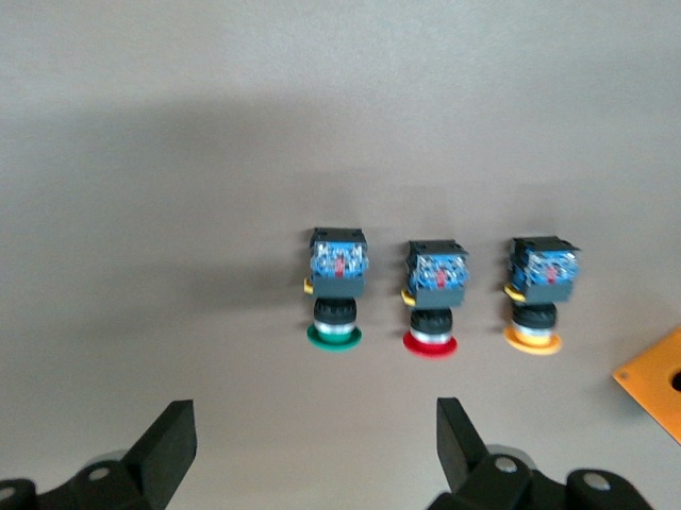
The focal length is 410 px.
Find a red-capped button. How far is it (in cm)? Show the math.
Position in the image: (435, 296)
Endpoints: (425, 356), (440, 239)
Size in the image = sqrt((440 - 425)^2 + (356 - 239)^2) = 118 px
Real size ≈ 8.1 cm
Distance = focal length * real size / size in the image = 410 * 8.1 / 118 = 28.1 cm
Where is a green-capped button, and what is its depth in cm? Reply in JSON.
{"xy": [337, 288], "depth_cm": 26.0}
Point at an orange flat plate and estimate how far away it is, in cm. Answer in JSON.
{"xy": [654, 398], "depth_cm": 30.4}
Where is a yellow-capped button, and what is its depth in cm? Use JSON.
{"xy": [542, 292], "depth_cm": 27.0}
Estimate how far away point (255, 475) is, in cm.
35.7
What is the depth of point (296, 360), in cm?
31.2
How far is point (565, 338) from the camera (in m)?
0.320
